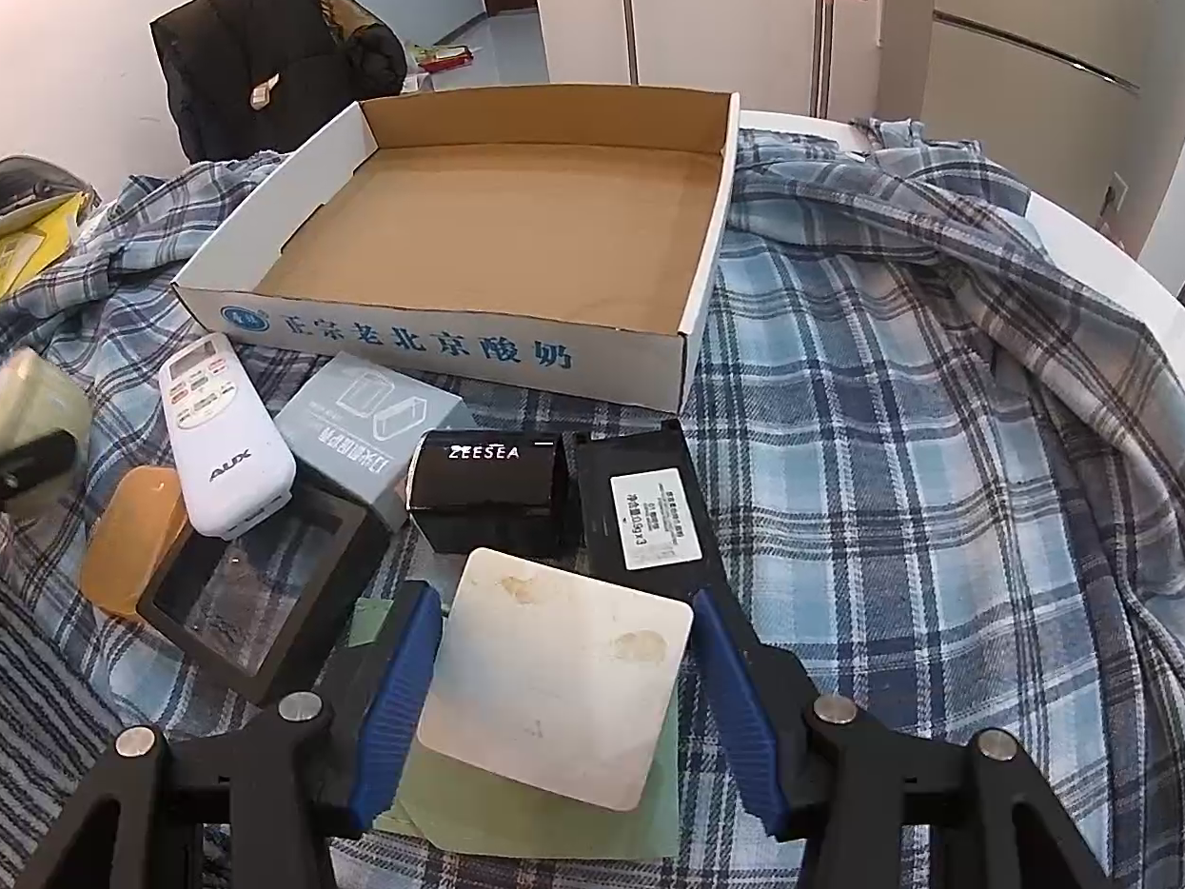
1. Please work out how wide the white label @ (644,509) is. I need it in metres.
0.019 metres
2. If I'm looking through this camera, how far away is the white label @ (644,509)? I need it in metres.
0.154 metres
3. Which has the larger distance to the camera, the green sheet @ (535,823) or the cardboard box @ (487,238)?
the cardboard box
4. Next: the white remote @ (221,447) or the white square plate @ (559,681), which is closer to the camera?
the white square plate
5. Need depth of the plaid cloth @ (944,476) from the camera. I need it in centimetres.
16.8 centimetres
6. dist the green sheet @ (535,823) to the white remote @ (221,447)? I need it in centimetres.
15.3 centimetres
